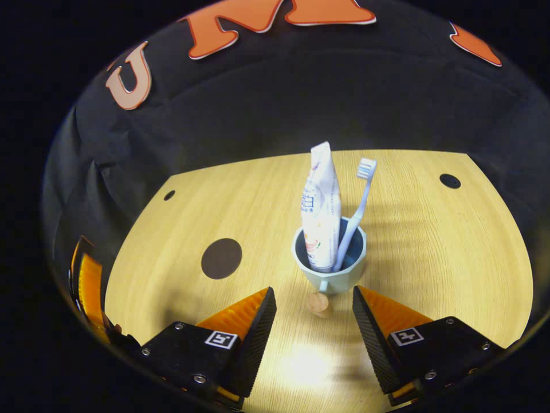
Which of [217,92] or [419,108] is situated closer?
[419,108]

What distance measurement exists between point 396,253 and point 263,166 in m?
0.415

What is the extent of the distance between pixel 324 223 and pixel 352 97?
12.13 inches

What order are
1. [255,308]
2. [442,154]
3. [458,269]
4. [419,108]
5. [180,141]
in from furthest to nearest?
[180,141]
[442,154]
[419,108]
[458,269]
[255,308]

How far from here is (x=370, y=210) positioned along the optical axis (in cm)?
29.6

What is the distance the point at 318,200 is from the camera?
164mm

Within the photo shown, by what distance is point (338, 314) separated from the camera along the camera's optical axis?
0.632ft

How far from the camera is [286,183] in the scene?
426 millimetres

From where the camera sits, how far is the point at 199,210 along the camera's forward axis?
46.8 centimetres

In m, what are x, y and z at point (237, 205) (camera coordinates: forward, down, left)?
(0.425, -0.004, 0.088)

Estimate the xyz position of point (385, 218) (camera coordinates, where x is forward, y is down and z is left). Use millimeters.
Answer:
(272, 23, -187)

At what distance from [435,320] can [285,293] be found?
8.55 inches

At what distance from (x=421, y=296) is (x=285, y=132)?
47.1 centimetres

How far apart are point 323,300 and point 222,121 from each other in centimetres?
47.6

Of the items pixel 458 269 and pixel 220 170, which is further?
pixel 220 170

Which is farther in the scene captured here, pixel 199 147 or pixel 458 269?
pixel 199 147

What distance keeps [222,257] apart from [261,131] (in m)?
0.344

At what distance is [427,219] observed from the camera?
235 mm

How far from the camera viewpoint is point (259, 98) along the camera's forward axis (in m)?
0.340

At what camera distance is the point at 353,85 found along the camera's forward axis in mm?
257

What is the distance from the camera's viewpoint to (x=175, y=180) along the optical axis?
67.8 centimetres

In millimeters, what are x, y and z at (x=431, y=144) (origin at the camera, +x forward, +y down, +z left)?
(319, -188, -386)

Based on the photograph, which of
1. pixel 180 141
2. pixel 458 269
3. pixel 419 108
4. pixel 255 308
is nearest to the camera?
pixel 255 308
